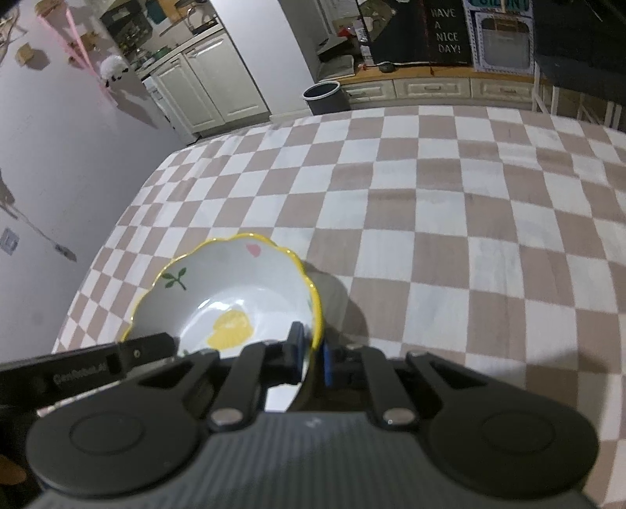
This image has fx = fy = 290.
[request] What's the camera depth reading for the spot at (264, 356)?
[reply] Roughly 0.09 m
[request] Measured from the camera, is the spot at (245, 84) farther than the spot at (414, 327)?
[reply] Yes
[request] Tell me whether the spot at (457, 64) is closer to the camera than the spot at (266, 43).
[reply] Yes
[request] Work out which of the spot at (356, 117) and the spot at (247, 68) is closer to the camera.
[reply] The spot at (356, 117)
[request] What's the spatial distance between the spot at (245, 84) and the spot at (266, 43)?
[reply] Roughly 0.42 m
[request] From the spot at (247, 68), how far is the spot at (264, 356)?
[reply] Roughly 2.18 m
